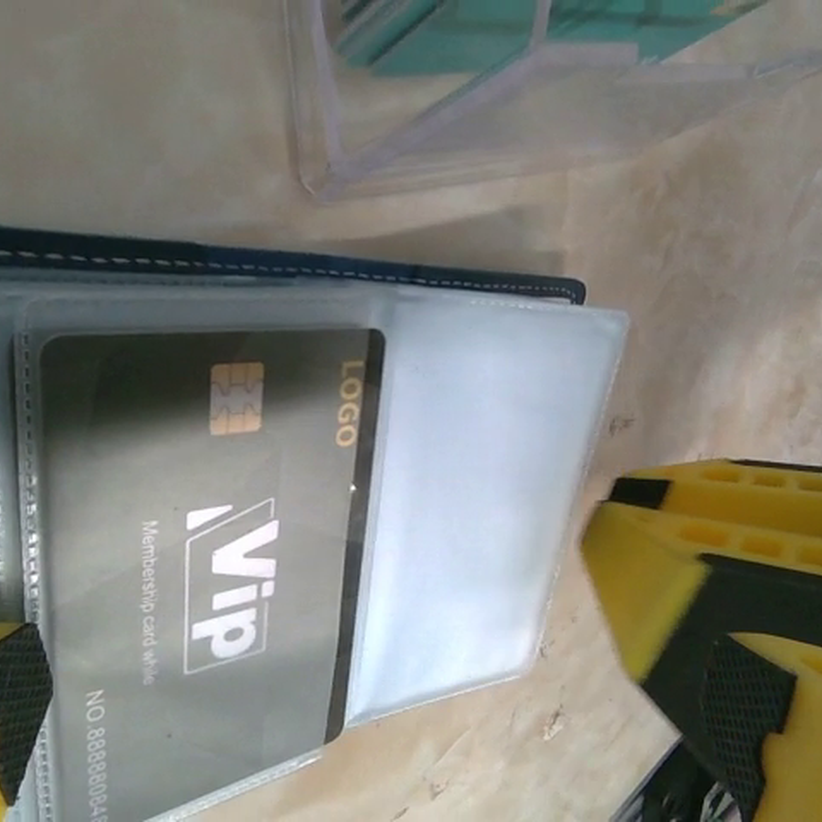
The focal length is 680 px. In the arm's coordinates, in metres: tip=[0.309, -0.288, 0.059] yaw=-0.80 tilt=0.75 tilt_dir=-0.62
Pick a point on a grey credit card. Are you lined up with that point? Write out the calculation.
Grey credit card: pixel (204, 461)
Where the gripper would land if it went straight down: (263, 580)
Gap right in the picture ≈ -0.008 m
Gap up in the picture ≈ 0.025 m
Picture right, in the arm's axes = (cos(yaw), sin(yaw)) = (cos(-0.80), sin(-0.80)) = (0.697, -0.717)
Picture up, in the arm's axes = (-sin(yaw), cos(yaw)) = (0.717, 0.697)
Move = gap right × picture right + gap up × picture up = -0.008 × (0.697, -0.717) + 0.025 × (0.717, 0.697) = (0.012, 0.023) m
New position = tip + move = (0.309, -0.288) + (0.012, 0.023) = (0.321, -0.265) m
Distance to move = √(0.012² + 0.023²) = 0.026 m
Lined up (within 0.02 m)? 0.026 ≥ 0.02, so no
